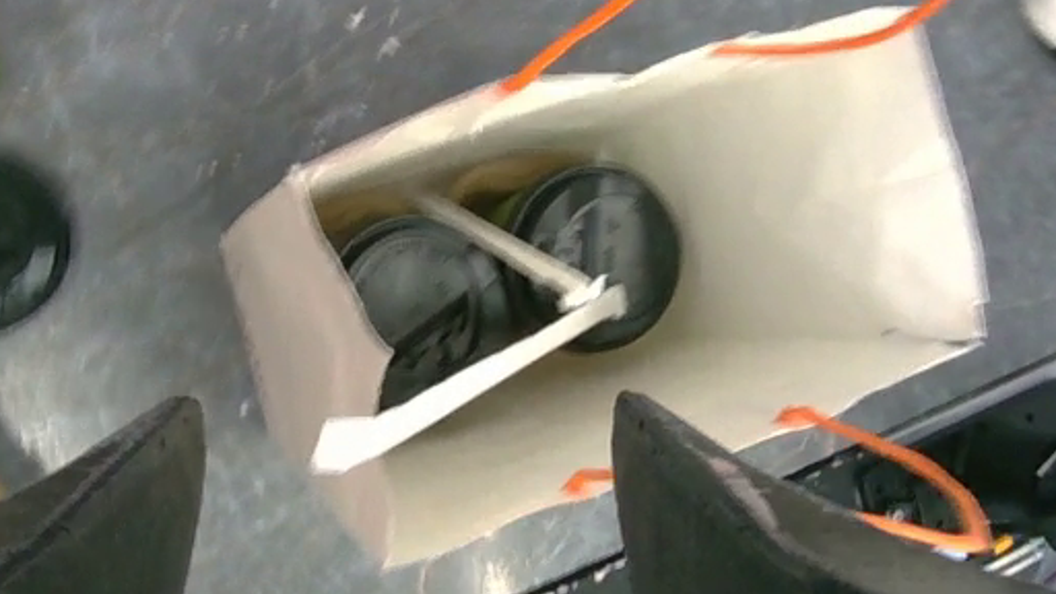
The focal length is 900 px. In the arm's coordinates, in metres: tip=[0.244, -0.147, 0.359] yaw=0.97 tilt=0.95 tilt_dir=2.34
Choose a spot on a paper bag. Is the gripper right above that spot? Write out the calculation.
Paper bag: pixel (786, 141)
Where the gripper would land: (235, 361)
Offset right in the image: about 0.191 m
Offset up in the image: about 0.089 m
Image right, in the arm's axes = (cos(yaw), sin(yaw)) = (cos(0.97), sin(0.97)) = (0.565, 0.825)
Image up, in the arm's axes = (-sin(yaw), cos(yaw)) = (-0.825, 0.565)
Move = offset right * image right + offset up * image up = 0.191 * (0.565, 0.825) + 0.089 * (-0.825, 0.565) = (0.034, 0.208) m
Target = tip + move = (0.244, -0.147) + (0.034, 0.208) = (0.278, 0.061) m
Distance to move = sqrt(0.034^2 + 0.208^2) = 0.211 m
Lined up (within 0.02 m)? 0.211 >= 0.02, so no
